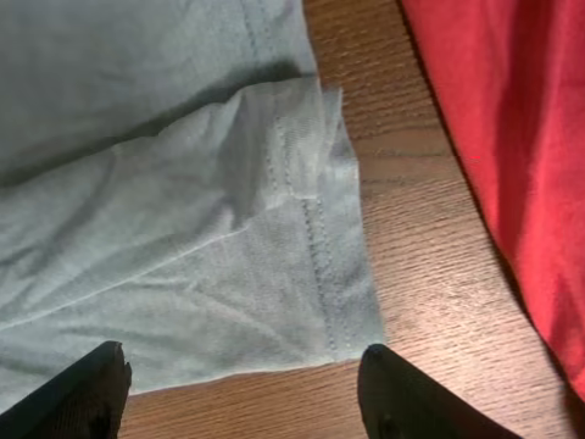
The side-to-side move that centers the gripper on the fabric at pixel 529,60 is 10 cm right.
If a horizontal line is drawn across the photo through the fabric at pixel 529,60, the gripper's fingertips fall below it.
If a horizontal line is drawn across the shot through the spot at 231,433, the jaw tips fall above it.
